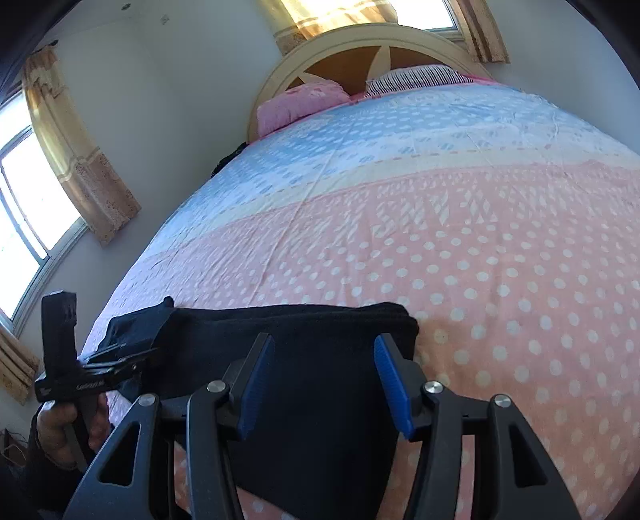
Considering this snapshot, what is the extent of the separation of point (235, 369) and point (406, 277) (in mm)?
145

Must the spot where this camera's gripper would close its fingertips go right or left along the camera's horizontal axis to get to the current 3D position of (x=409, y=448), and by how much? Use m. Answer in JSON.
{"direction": "right", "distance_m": 0.046}

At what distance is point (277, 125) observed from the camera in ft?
4.089

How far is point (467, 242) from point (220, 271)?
324 mm

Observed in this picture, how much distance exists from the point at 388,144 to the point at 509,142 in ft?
0.793

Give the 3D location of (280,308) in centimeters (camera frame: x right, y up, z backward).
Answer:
(-3.5, -2.7, -20.3)

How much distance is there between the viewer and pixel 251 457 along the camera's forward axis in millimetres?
122

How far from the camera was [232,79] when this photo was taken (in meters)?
1.413

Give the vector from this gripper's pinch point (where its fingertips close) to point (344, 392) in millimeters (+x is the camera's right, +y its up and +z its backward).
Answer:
(12, -32, -3)

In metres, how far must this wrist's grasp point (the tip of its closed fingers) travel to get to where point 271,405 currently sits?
0.061

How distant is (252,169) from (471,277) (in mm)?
779

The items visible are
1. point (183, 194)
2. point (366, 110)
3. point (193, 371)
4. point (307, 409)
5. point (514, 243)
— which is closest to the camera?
point (307, 409)

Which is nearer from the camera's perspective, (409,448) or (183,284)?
(409,448)

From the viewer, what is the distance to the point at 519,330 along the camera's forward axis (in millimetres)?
113

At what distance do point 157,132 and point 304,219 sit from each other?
204.3cm

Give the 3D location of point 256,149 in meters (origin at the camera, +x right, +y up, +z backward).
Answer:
(-0.332, 0.635, -1.096)

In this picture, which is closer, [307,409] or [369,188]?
[307,409]

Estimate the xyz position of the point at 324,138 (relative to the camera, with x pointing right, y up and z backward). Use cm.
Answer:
(0.6, 41.6, -66.6)

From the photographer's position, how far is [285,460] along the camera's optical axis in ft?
0.384

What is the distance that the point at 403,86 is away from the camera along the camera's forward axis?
991 millimetres

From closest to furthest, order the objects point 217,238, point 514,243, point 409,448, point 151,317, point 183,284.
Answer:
point 409,448 < point 514,243 < point 151,317 < point 183,284 < point 217,238

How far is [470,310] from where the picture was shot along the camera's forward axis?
14.0cm

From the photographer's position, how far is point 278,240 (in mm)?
332

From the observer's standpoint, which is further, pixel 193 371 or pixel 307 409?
pixel 193 371

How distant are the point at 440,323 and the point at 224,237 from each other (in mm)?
396

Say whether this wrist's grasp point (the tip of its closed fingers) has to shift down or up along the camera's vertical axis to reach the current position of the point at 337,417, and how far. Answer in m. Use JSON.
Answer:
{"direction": "down", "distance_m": 0.045}

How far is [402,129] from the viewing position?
0.486 meters
